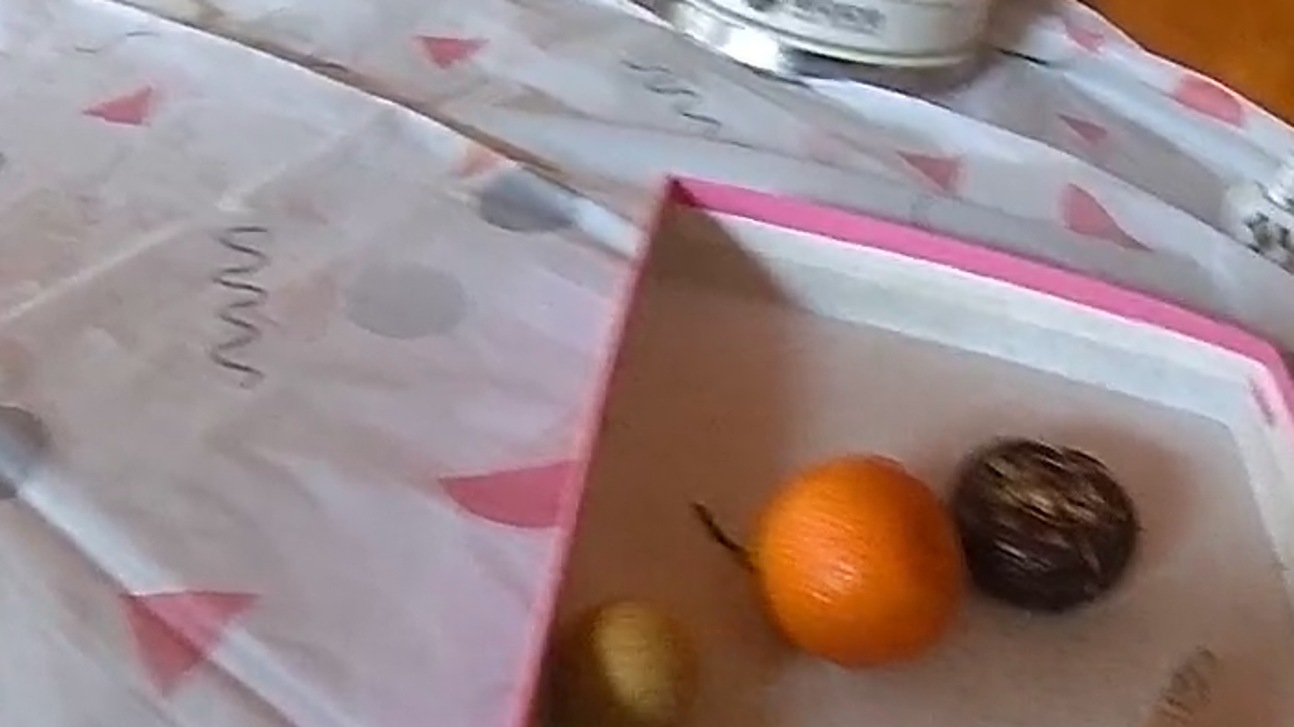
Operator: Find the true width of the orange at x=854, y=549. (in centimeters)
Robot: Approx. 3.7 cm
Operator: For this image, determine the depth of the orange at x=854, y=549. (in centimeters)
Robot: Approx. 19.7 cm
